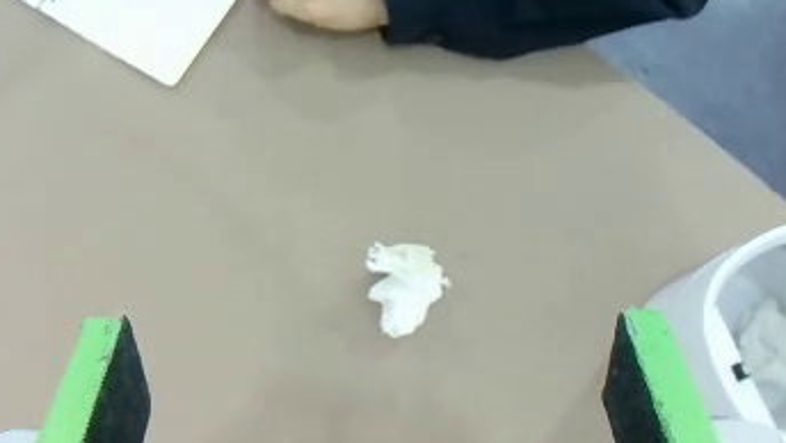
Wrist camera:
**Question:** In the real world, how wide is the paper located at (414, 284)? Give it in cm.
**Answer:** 5.3 cm

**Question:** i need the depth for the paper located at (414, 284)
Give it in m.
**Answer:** 0.580 m

